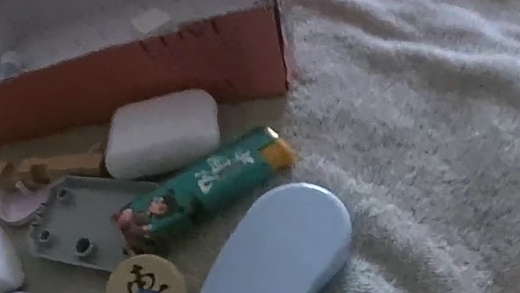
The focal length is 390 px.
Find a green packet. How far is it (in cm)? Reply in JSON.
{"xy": [212, 182], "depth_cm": 15.5}
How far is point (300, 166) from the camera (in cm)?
16.6
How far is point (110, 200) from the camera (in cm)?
17.0
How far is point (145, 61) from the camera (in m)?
0.172
